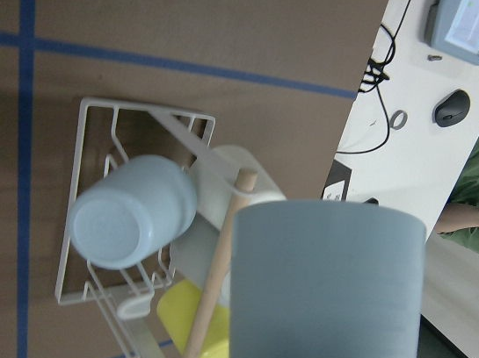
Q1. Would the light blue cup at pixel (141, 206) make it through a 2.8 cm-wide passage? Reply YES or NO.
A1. NO

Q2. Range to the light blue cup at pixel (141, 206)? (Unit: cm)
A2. about 25.9 cm

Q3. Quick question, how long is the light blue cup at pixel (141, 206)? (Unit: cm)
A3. about 9.8 cm

